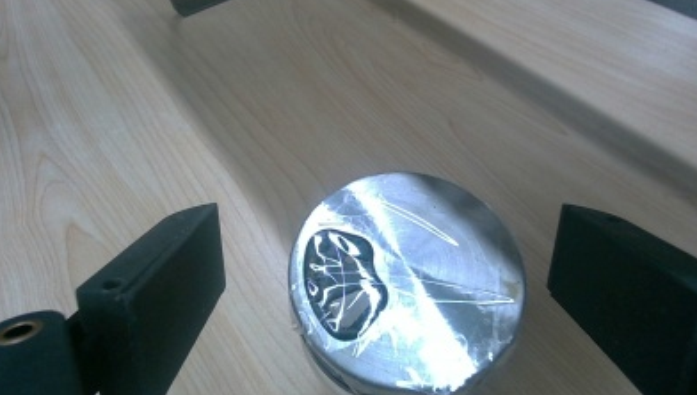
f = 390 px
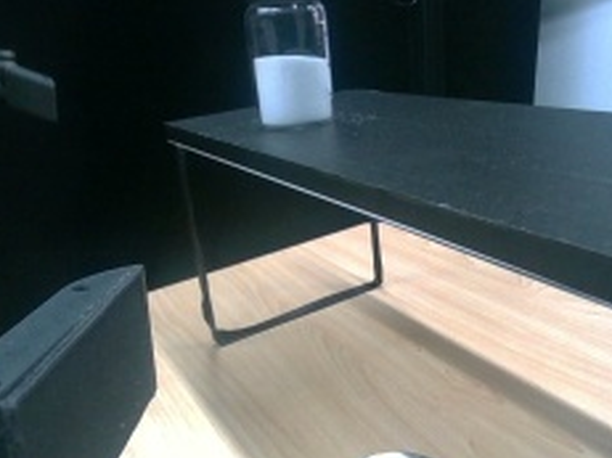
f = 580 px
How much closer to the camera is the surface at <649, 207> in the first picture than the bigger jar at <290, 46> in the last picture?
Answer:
22.4 centimetres
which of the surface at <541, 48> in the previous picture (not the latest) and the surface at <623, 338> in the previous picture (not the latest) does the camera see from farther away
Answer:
the surface at <541, 48> in the previous picture (not the latest)
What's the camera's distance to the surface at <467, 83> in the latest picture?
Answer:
around 172.6 centimetres
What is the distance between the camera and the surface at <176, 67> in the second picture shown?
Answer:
around 117.2 centimetres
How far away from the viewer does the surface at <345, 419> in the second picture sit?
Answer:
around 51.0 centimetres
